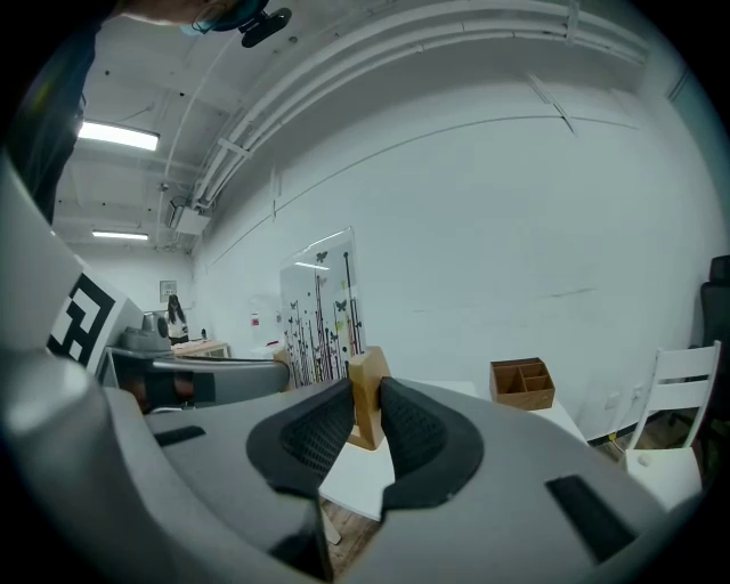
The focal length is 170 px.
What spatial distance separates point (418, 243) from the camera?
3.028ft

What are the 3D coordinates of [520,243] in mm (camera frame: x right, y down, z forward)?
(758, -240, 672)

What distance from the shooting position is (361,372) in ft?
0.33

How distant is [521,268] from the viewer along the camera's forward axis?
2.218 feet

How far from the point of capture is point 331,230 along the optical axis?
1205 millimetres

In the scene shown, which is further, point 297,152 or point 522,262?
point 297,152

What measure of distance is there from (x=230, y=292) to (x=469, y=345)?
110.82 inches

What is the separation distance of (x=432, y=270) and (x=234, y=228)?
8.925 feet

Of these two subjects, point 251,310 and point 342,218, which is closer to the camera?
point 342,218

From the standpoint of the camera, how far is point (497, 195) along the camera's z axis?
2.315 feet

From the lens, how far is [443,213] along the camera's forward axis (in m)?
0.85

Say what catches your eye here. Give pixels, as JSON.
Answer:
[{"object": "panel", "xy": [319, 307]}]

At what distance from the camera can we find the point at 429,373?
0.90m

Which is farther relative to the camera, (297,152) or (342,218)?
(297,152)

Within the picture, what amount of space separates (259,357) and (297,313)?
143.9 cm

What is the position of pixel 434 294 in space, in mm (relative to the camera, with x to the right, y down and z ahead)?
(357, 16, 890)

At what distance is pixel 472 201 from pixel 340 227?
2.777 ft

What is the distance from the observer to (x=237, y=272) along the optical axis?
1969 mm
